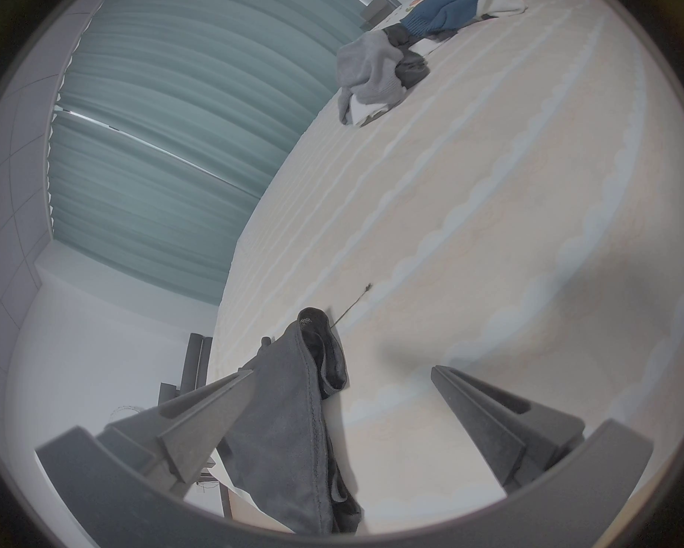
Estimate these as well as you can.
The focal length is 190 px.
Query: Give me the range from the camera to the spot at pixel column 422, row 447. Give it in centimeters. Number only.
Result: 8.6
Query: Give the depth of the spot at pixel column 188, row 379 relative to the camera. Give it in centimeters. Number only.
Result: 150.9
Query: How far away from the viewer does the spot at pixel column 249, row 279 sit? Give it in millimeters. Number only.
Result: 535
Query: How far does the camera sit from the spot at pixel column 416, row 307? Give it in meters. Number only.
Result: 0.128
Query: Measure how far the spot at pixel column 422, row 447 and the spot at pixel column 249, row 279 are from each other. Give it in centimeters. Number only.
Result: 55.9
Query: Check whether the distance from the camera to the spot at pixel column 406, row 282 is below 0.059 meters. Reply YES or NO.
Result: NO
